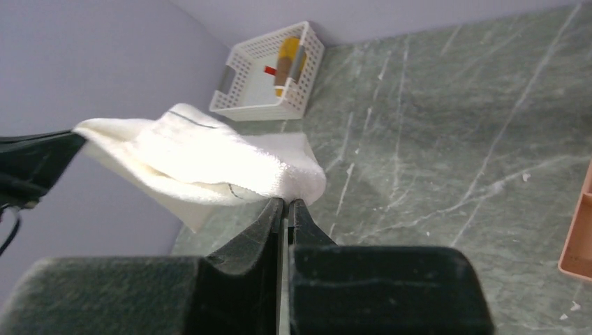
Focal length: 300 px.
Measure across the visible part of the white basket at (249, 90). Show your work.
Physical span ~ 23.0 cm
Opposite edges: (253, 120), (283, 28)
Apparent span = sqrt((283 - 253)**2 + (120 - 28)**2) = 97 px
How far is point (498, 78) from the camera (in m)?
0.441
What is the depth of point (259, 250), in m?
0.079
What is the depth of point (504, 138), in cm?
40.8
